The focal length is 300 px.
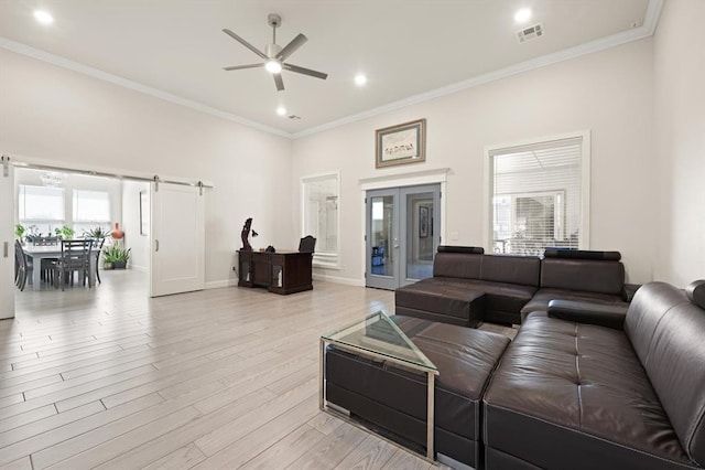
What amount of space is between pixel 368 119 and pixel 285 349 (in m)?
5.15

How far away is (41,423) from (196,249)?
450 centimetres

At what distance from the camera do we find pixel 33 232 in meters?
8.75

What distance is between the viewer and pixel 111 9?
3.55 metres

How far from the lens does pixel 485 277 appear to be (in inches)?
181

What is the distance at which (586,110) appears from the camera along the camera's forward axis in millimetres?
4246

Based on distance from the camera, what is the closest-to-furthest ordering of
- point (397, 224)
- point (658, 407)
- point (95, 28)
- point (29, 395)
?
1. point (658, 407)
2. point (29, 395)
3. point (95, 28)
4. point (397, 224)

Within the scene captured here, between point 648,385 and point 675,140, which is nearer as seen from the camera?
point 648,385

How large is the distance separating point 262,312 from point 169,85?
438 cm

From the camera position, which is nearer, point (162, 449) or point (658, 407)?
point (658, 407)

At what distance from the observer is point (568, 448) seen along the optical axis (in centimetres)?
121

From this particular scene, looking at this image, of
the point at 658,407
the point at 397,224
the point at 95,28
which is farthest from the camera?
the point at 397,224

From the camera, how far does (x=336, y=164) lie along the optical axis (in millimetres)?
7129

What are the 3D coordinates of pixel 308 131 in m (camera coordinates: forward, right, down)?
(7.66, -1.10, -2.61)

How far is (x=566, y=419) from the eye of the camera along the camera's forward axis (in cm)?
124

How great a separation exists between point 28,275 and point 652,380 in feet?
31.9

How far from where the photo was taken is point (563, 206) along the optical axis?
4.49 m

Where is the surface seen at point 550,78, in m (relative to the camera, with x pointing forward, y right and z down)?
(4.50, 2.95, -2.32)

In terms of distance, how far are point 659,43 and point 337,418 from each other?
527 cm

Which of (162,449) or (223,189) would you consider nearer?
(162,449)

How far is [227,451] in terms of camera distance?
171 cm

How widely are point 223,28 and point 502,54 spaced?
12.8ft

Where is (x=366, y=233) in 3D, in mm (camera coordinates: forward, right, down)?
(6656, 303, -36)
